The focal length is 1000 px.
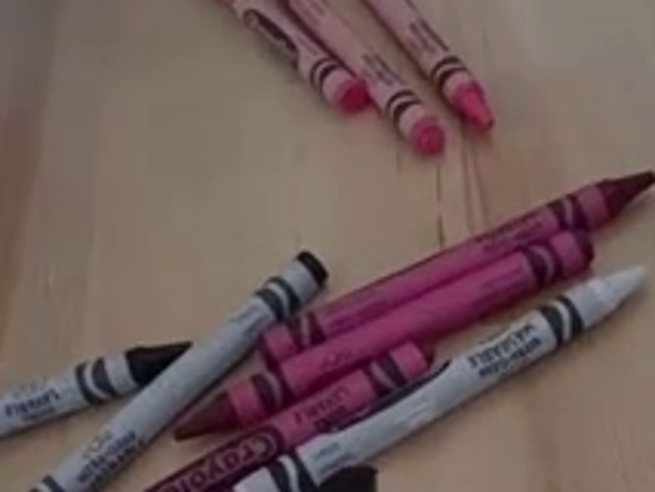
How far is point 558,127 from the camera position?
233 mm

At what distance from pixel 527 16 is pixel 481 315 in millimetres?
97

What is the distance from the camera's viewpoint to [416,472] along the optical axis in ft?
0.606

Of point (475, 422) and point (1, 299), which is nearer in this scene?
point (475, 422)

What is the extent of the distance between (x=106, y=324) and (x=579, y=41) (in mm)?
134

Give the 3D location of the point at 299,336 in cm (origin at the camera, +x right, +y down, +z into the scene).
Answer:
(-0.5, 1.9, 20.4)

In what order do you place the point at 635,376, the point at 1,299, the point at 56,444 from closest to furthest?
the point at 635,376 < the point at 56,444 < the point at 1,299

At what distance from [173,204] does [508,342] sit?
3.81 inches

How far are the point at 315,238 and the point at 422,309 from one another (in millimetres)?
39

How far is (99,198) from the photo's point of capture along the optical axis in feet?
0.838

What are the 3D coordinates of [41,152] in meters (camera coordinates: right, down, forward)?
(-0.073, -0.024, 0.273)

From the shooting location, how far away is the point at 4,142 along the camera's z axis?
0.916 feet

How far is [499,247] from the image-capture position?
8.10 inches

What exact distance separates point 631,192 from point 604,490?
0.068 meters

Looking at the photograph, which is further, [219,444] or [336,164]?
[336,164]

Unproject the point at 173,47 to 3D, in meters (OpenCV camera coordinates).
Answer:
(-0.041, -0.054, 0.289)

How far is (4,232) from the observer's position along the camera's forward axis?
256 mm

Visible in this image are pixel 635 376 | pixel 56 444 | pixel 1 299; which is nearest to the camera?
pixel 635 376

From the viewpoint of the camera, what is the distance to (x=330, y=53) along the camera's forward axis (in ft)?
0.866

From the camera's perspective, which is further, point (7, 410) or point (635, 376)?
point (7, 410)

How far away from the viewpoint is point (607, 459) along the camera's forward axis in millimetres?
176

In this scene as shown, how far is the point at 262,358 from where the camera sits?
208 millimetres

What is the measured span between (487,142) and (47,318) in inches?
4.28
